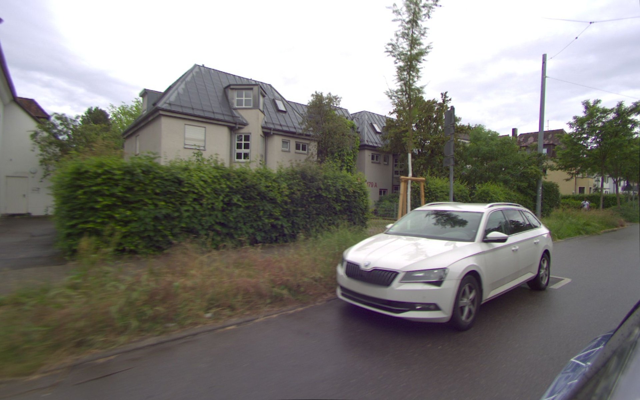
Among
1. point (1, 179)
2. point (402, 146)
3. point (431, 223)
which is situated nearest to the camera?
point (431, 223)

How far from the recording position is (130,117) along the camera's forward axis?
30.4m

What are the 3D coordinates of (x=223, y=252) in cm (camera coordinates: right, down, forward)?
(-227, 133, 817)

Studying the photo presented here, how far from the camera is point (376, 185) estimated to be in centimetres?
2844

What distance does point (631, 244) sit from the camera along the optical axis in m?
11.5

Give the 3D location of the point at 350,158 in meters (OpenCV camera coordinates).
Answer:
(2.59, -2.70, 24.88)

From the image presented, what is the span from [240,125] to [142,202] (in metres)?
13.6

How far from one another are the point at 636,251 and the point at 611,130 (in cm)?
1530

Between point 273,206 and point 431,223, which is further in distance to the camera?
point 273,206

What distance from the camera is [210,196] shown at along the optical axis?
8.17 metres

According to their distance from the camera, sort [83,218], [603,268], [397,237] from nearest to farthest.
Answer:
[397,237] → [83,218] → [603,268]

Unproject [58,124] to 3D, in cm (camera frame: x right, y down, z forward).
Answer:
(-1464, -391, 1881)

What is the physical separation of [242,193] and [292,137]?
14523 millimetres

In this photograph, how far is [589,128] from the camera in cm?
2264

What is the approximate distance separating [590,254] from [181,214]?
11.1 m

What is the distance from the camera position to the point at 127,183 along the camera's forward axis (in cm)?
707

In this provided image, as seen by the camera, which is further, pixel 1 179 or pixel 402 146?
pixel 402 146

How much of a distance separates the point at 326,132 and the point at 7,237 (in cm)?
1584

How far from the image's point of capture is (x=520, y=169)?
69.9 feet

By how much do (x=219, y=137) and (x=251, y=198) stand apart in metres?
11.6

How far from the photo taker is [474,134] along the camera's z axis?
23.5 m

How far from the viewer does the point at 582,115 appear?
73.2 feet

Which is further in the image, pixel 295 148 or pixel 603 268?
pixel 295 148
